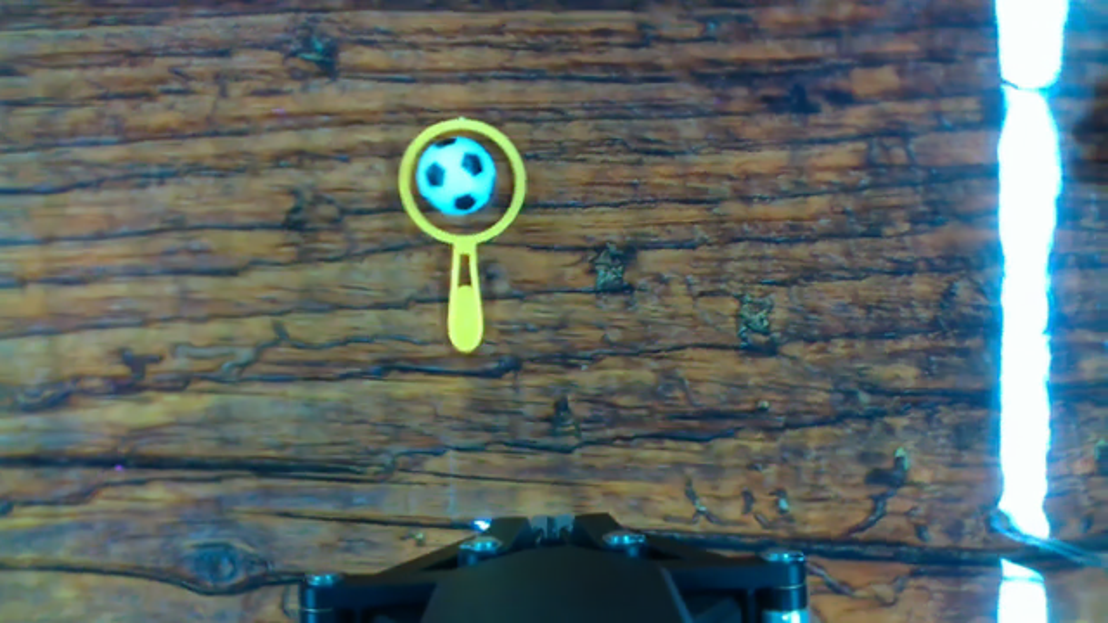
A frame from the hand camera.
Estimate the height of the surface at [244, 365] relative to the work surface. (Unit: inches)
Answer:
Roughly 0.0 inches.
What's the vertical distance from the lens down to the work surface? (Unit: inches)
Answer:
Roughly 15.2 inches.
